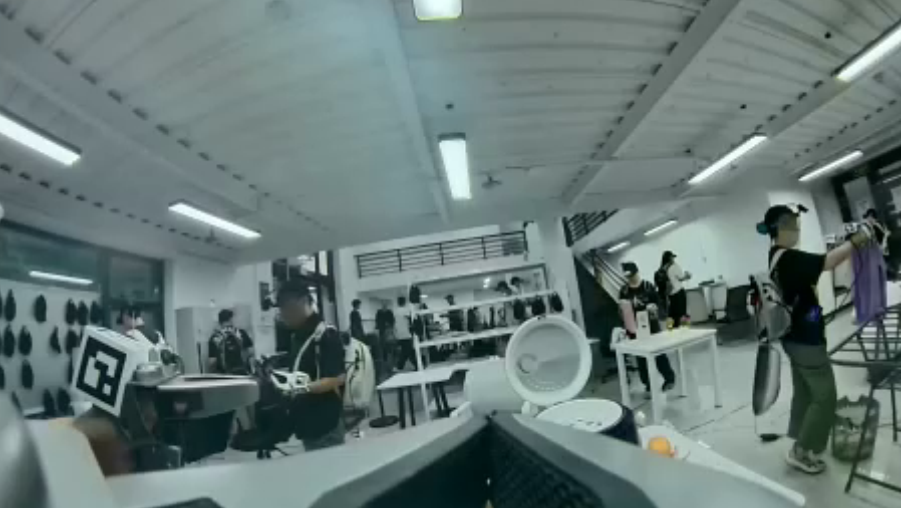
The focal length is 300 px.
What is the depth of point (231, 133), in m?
1.798
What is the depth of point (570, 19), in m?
1.523
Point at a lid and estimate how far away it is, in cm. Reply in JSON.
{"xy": [548, 354], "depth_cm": 88.1}
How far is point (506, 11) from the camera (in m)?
1.424
